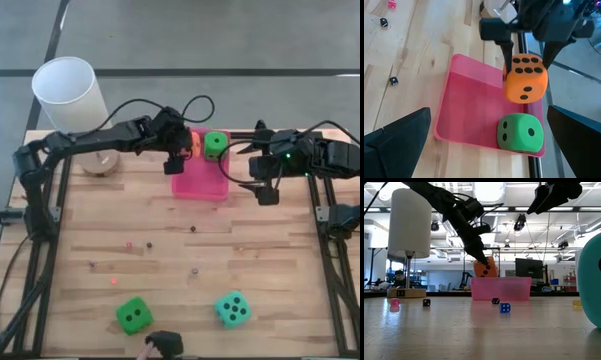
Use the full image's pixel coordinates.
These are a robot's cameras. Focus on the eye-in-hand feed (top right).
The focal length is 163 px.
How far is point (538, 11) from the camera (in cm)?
23.2
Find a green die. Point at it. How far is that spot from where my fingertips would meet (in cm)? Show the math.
Where the fingertips would meet: at (493, 115), depth: about 10.9 cm
Green die: at (519, 133), depth: about 33.7 cm
Forward = object depth - fingertip depth = 33.7 - 10.9 = 22.8 cm
Right of the fingertips: about 7.5 cm
Down from the fingertips: about 7.5 cm
Distance = sqrt(forward^2 + right^2 + down^2) = sqrt(22.8^2 + 7.5^2 + 7.5^2) = 25.1 cm
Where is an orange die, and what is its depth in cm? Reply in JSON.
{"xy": [525, 78], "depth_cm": 30.5}
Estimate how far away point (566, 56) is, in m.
2.314
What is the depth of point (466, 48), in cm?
46.4
